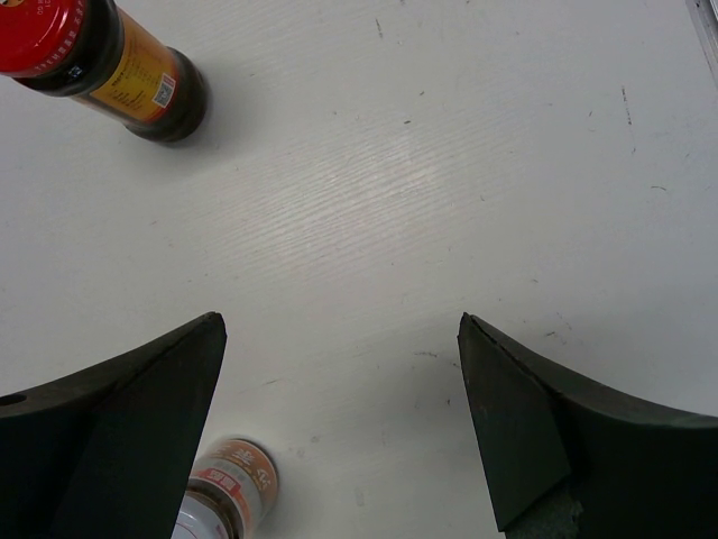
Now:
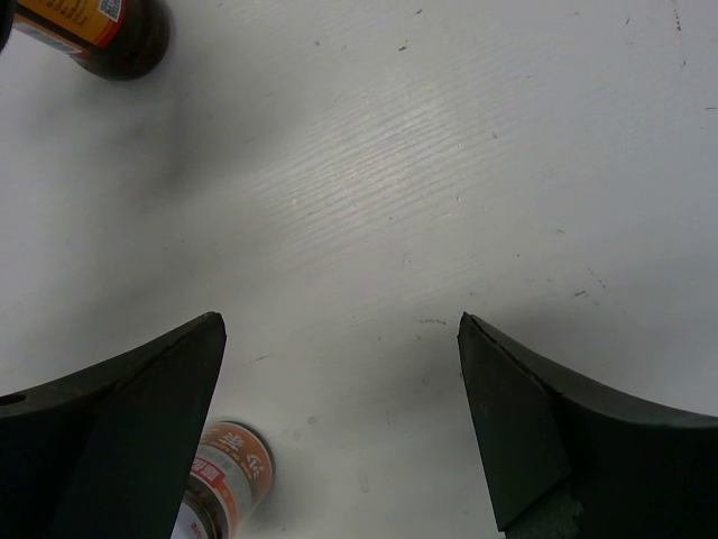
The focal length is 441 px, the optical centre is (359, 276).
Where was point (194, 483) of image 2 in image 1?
[215, 491]
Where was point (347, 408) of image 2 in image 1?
[347, 428]
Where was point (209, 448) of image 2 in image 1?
[225, 462]
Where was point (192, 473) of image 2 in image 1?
[212, 482]
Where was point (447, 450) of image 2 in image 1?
[434, 468]
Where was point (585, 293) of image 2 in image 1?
[555, 334]
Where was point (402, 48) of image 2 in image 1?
[407, 122]
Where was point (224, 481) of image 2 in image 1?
[240, 491]
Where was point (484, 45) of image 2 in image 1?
[475, 124]
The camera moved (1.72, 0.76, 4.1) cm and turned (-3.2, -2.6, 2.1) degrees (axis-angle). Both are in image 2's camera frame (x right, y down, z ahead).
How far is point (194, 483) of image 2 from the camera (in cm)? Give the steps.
Match in image 1: (215, 491)
Lens distortion: small
Corrected for the turn = (215, 491) rotated by (3.2, 2.6, -2.1) degrees = (247, 463)
Parallax in x = 247 - 194 = 53 px
Pixels from centre = 247 - 359 = -112 px
Depth = (focal length * move right - pixels from centre * move ahead) / parallax = (441 * 1.72 - (-112) * 4.1) / 53 = (758.52 - (-459.2)) / 53 = 1217.72 / 53 = 23.0 cm
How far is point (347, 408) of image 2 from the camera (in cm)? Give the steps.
Match in image 1: (347, 428)
Lens distortion: small
Corrected for the turn = (347, 428) rotated by (3.2, 2.6, -2.1) degrees = (372, 401)
Parallax in x = 372 - 347 = 25 px
Pixels from centre = 372 - 359 = 13 px
Depth = (focal length * move right - pixels from centre * move ahead) / parallax = (441 * 1.72 - 13 * 4.1) / 25 = (758.52 - 53.3) / 25 = 705.22 / 25 = 28.2 cm
